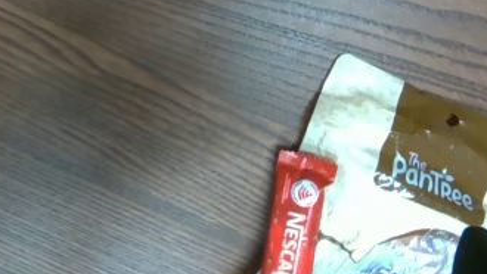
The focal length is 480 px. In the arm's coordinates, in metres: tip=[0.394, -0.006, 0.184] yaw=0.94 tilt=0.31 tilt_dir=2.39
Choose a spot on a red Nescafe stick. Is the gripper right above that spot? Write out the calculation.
Red Nescafe stick: at (306, 173)
Spot straight below the gripper: (184, 93)
Error right in the picture: about 0.069 m
Error up in the picture: about -0.042 m
Picture right, in the arm's axes = (cos(yaw), sin(yaw)) = (cos(0.94), sin(0.94)) = (0.590, 0.808)
Picture up, in the arm's axes = (-sin(yaw), cos(yaw)) = (-0.808, 0.590)
Move = error right * picture right + error up * picture up = 0.069 * (0.590, 0.808) + (-0.042) * (-0.808, 0.590) = (0.075, 0.031) m
Goal = tip + move = (0.394, -0.006) + (0.075, 0.031) = (0.469, 0.025) m
Length of the move = sqrt(0.075^2 + 0.031^2) = 0.081 m
Lined up (within 0.02 m)? 0.081 >= 0.02, so no
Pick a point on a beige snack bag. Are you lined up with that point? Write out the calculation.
Beige snack bag: at (443, 171)
Spot straight below the gripper: (184, 93)
Error right in the picture: about 0.150 m
Error up in the picture: about -0.041 m
Picture right, in the arm's axes = (cos(yaw), sin(yaw)) = (cos(0.94), sin(0.94)) = (0.590, 0.808)
Picture up, in the arm's axes = (-sin(yaw), cos(yaw)) = (-0.808, 0.590)
Move = error right * picture right + error up * picture up = 0.150 * (0.590, 0.808) + (-0.041) * (-0.808, 0.590) = (0.122, 0.097) m
Goal = tip + move = (0.394, -0.006) + (0.122, 0.097) = (0.516, 0.091) m
Length of the move = sqrt(0.122^2 + 0.097^2) = 0.156 m
Lined up (within 0.02 m)? 0.156 >= 0.02, so no
